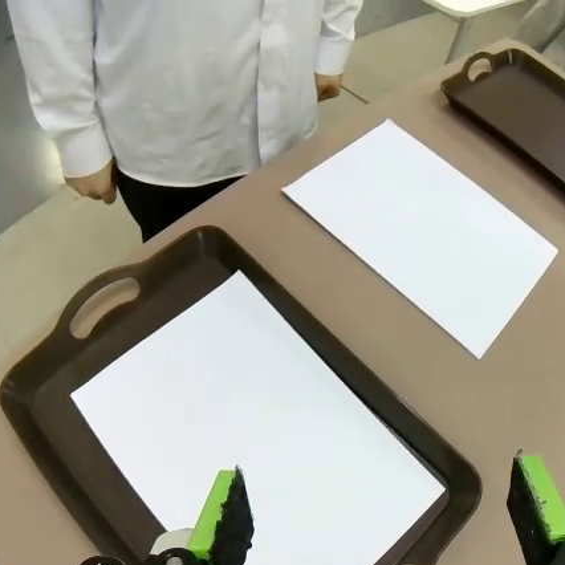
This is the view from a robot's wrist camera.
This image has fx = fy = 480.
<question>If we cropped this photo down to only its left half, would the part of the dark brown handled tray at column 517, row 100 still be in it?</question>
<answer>No</answer>
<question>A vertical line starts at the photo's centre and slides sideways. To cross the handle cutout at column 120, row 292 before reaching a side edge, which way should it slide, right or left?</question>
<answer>Left</answer>
